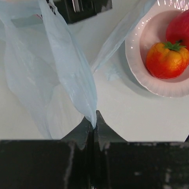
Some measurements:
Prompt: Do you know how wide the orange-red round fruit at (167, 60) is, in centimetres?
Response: About 7.4cm across.

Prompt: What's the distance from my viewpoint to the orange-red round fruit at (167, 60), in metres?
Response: Roughly 0.265m from the viewpoint.

